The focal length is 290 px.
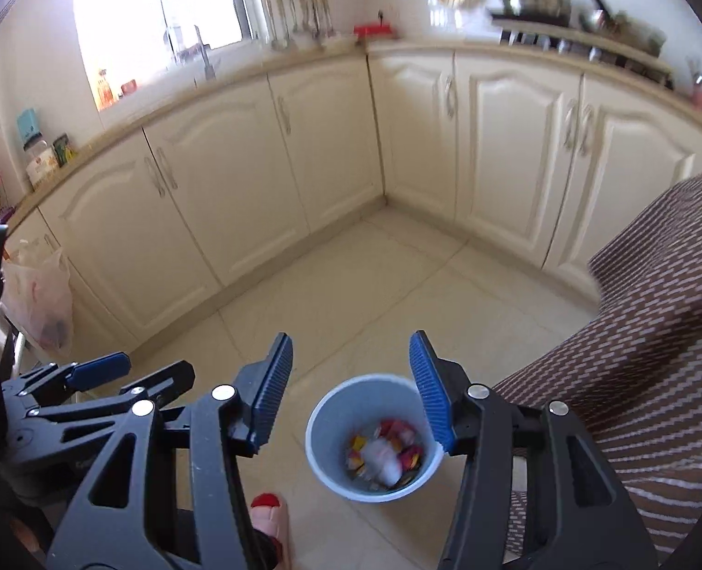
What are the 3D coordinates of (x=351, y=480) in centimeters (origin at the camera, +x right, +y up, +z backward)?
(0.2, -43.2, -52.0)

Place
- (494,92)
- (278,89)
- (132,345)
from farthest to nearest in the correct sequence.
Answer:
(132,345)
(278,89)
(494,92)

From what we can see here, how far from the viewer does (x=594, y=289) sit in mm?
676

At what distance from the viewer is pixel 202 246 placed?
88.6 centimetres

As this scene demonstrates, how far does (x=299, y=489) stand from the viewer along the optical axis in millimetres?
584

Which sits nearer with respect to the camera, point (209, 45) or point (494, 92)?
point (494, 92)

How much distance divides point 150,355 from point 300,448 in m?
0.746

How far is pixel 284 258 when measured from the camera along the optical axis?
45.50 inches

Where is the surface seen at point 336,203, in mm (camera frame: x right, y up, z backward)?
(-61, 344, -1169)

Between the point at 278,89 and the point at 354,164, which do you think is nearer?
the point at 278,89

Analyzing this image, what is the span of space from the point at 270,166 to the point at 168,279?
53.7 cm

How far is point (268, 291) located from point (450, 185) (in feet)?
2.683

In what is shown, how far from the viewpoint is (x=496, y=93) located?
1.983 feet

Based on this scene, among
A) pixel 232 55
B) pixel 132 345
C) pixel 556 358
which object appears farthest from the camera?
pixel 232 55

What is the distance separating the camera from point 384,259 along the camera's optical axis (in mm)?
1123

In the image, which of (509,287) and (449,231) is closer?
(509,287)

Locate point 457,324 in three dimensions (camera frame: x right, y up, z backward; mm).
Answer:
(339, -128, -863)

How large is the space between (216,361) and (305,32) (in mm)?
1666

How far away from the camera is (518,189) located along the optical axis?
2.469ft

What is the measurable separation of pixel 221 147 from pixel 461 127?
77.6 cm

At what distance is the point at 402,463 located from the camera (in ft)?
1.831

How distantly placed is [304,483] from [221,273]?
76.9 cm

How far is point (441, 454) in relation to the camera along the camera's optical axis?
1.298 ft
